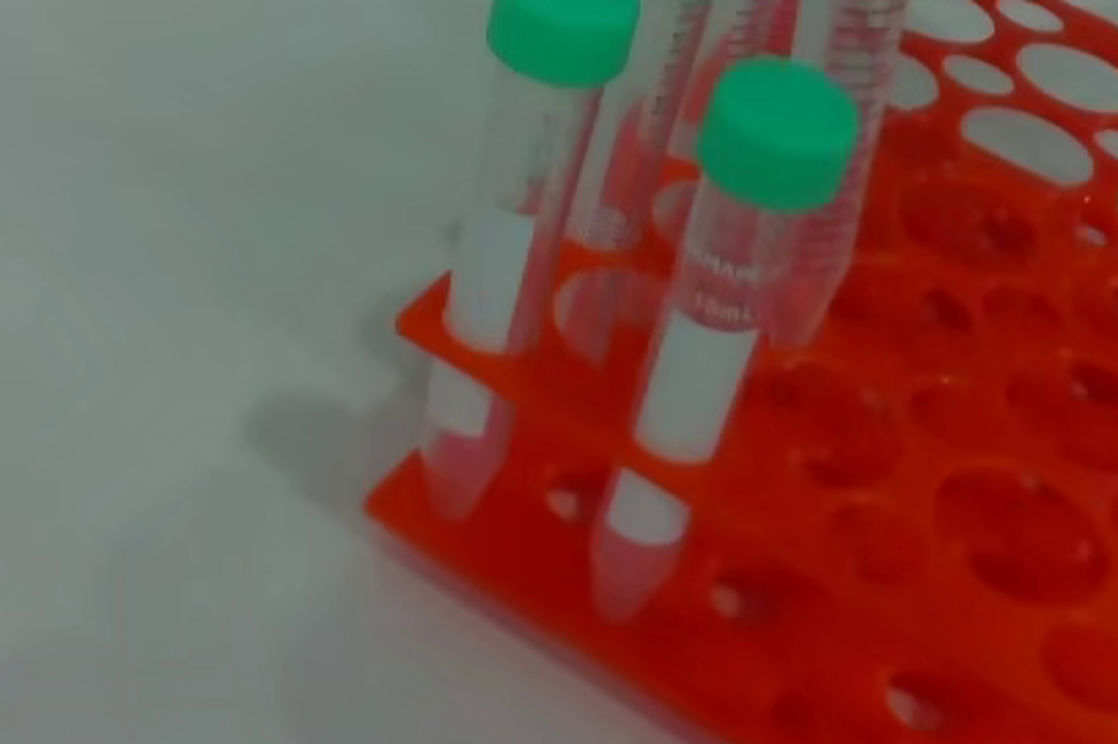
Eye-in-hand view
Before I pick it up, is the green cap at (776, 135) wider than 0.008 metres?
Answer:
Yes.
